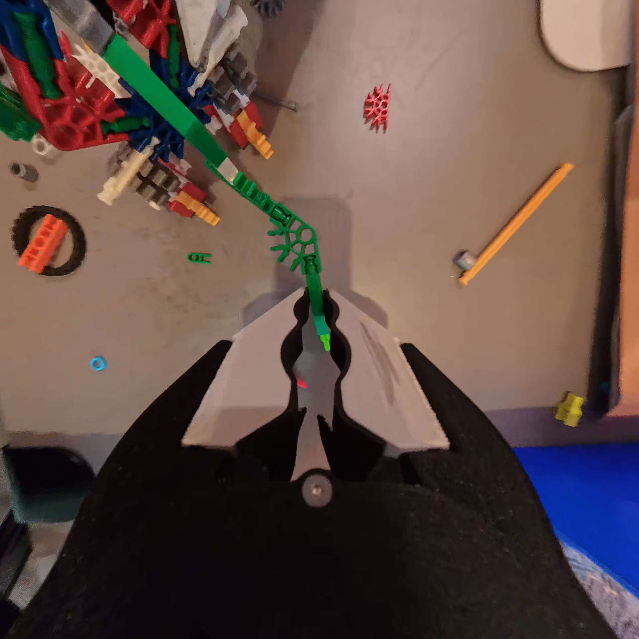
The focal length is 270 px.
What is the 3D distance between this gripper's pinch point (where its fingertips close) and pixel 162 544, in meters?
0.12

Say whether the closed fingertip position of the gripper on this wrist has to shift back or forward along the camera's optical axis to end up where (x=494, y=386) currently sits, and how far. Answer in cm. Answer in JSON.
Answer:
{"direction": "forward", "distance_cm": 2.5}

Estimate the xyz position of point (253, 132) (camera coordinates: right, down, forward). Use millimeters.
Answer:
(-37, -105, 151)

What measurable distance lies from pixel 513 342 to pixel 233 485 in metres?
0.19

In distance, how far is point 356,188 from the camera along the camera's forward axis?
16.7 centimetres

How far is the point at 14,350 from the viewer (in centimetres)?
19.4

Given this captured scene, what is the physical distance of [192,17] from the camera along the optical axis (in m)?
0.07

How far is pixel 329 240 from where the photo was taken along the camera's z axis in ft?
0.56

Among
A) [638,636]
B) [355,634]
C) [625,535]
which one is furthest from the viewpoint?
[638,636]

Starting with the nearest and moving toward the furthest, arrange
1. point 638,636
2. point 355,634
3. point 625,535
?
point 355,634, point 625,535, point 638,636

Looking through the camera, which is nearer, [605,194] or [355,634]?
[355,634]

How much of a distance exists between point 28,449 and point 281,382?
25.5cm

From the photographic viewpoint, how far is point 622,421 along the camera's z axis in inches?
6.89

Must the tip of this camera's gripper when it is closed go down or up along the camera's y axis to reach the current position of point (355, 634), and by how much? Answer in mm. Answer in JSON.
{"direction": "down", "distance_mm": 58}

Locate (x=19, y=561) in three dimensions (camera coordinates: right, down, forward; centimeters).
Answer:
(-24.4, 19.7, 21.8)

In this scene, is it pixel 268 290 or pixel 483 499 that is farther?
pixel 268 290

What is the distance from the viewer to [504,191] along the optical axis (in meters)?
0.16

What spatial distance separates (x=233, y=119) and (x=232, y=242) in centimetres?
6.6

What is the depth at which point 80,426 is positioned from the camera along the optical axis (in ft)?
0.66

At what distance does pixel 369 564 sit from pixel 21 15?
12.6 centimetres

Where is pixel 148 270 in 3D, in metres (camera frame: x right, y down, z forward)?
(-0.115, -0.033, 0.181)

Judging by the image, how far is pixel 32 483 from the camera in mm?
202

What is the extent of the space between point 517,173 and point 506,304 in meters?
0.08

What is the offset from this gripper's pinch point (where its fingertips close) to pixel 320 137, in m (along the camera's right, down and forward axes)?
(0.000, -0.096, 0.011)

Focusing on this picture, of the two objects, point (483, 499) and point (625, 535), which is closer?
point (483, 499)

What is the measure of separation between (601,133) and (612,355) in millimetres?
129

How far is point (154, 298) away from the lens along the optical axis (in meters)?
0.18
